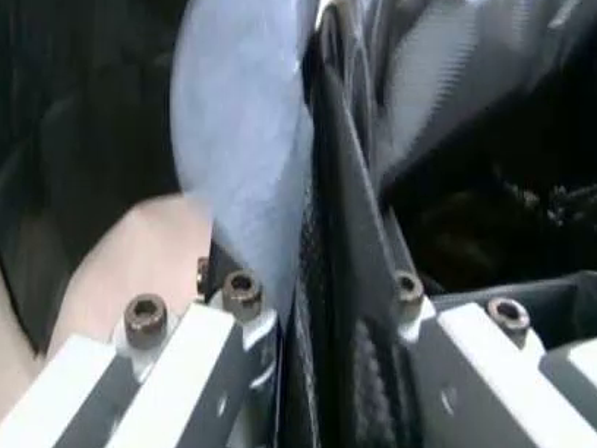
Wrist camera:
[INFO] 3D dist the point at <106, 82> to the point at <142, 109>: 4 cm
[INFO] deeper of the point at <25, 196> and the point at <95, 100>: the point at <95, 100>
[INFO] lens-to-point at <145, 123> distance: 44 cm
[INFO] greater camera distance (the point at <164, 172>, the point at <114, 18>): the point at <164, 172>
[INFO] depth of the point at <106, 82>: 40 cm
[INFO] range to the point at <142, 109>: 43 cm
